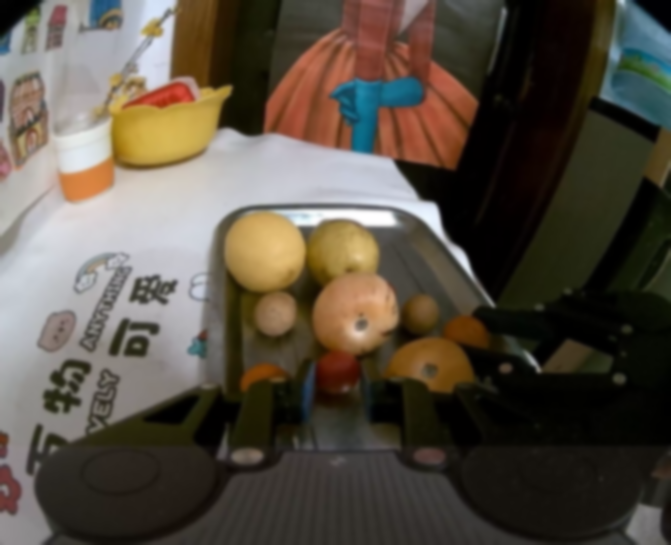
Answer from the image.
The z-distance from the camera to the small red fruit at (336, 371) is 15.2 centimetres.
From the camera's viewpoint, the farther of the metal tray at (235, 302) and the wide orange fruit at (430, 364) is the metal tray.
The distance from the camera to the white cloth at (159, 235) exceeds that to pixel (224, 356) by 9.2 centimetres.
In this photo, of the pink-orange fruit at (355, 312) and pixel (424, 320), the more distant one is pixel (424, 320).
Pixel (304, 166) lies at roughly 42.7 centimetres from the camera.
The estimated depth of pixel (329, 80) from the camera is 64.4 centimetres.
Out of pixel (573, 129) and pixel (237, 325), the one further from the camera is pixel (573, 129).
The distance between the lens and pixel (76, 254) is 21.0 centimetres.
